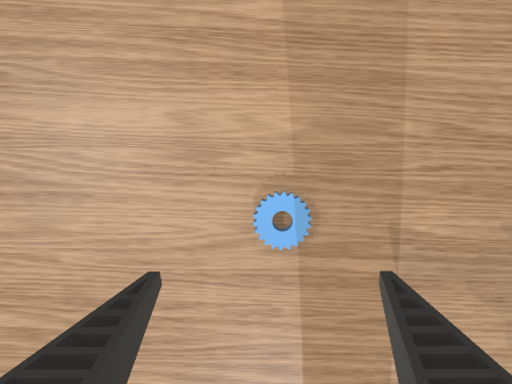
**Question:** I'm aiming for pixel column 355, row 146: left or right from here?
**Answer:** right

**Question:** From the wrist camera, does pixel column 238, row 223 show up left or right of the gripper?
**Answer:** left

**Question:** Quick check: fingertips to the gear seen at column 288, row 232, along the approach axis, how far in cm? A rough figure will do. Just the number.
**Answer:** 17

